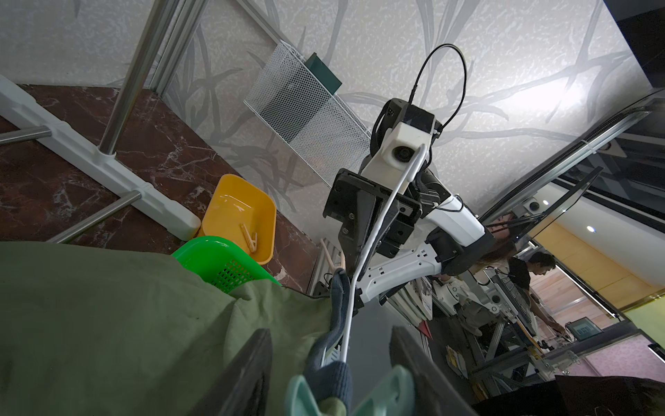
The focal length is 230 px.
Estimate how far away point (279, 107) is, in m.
0.628
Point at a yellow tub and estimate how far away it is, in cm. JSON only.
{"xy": [241, 204], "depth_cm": 66.1}
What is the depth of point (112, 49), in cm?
57.4
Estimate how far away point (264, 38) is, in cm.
67.1
